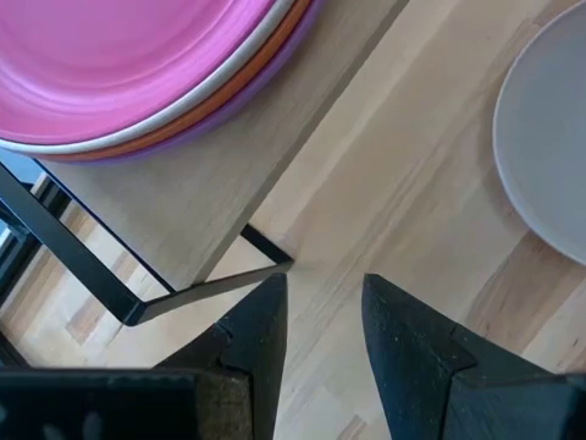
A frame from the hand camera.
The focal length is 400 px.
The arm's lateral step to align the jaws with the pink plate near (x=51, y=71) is 102 millimeters left.
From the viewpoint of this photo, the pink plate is 147 millimeters away.
